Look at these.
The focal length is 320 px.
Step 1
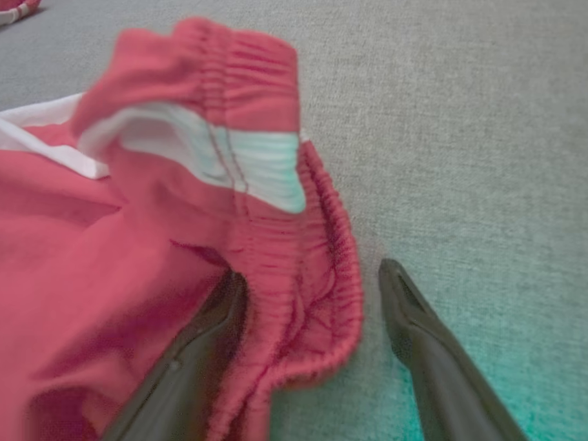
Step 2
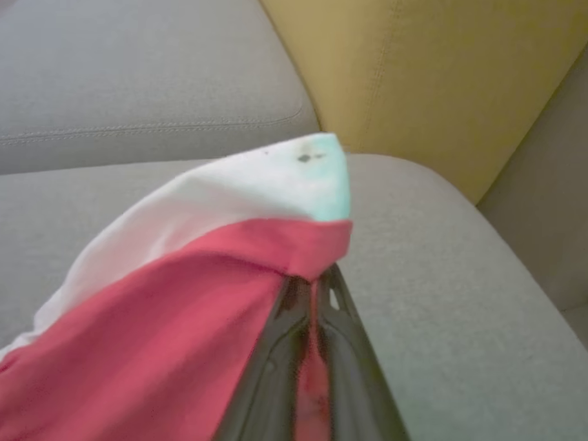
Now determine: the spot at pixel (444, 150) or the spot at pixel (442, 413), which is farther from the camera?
the spot at pixel (444, 150)

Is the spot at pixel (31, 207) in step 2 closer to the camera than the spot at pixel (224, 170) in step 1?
no

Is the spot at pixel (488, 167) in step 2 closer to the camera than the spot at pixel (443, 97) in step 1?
no

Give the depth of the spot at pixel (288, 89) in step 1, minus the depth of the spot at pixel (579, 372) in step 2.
-115 millimetres

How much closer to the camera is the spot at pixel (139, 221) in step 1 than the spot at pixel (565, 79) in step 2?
344 millimetres

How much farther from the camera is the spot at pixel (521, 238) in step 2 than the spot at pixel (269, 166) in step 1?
474 millimetres

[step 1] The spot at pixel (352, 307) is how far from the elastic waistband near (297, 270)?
approximately 20 millimetres

